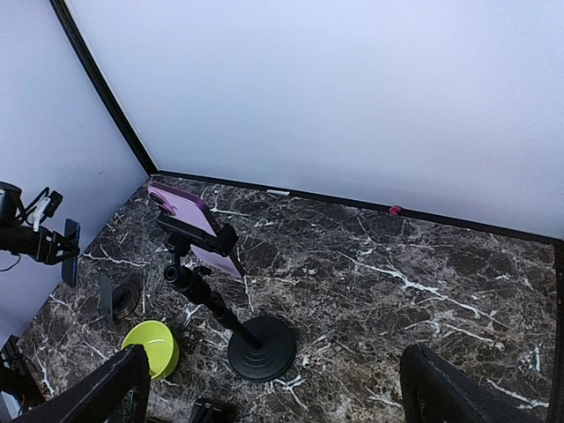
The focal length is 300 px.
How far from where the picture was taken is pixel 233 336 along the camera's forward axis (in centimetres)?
46.8

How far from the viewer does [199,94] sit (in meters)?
0.634

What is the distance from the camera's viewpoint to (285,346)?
1.414ft

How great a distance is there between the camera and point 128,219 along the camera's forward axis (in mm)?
806

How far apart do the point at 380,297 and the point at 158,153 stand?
0.778 metres

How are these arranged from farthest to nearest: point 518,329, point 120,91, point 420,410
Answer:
point 120,91
point 518,329
point 420,410

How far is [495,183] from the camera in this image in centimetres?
43.4

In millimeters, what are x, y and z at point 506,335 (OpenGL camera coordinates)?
(354, -188, -339)

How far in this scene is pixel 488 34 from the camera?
11.13 inches

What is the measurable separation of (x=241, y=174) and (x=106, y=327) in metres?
0.502

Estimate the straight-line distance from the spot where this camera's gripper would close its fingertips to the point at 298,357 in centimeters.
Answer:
37.8

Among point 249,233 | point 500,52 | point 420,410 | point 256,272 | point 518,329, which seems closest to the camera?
point 420,410

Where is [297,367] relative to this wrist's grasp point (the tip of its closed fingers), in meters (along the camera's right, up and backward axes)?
(0.035, -0.183, -0.322)

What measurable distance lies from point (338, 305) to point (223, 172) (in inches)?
19.45

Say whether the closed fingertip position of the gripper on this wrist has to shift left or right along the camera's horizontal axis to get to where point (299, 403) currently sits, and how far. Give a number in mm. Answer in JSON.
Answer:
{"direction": "right", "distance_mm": 36}

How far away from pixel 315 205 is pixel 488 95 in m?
0.407

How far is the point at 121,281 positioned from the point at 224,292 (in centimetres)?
28.3

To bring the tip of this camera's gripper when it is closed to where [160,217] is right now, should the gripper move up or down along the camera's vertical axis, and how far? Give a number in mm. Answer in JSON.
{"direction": "up", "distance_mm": 47}

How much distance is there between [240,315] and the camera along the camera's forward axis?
0.506 metres

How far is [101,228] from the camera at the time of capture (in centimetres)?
86.2

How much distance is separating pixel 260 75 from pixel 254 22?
105 millimetres

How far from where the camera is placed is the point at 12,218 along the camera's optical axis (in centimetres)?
41.3

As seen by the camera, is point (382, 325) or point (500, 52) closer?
point (500, 52)

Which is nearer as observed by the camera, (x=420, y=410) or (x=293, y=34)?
(x=420, y=410)

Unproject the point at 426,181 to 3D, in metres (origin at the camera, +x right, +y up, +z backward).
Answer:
(0.286, 0.057, -0.518)

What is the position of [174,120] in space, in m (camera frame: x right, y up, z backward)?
(-0.264, 0.243, -0.746)

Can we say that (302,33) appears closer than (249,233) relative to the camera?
Yes
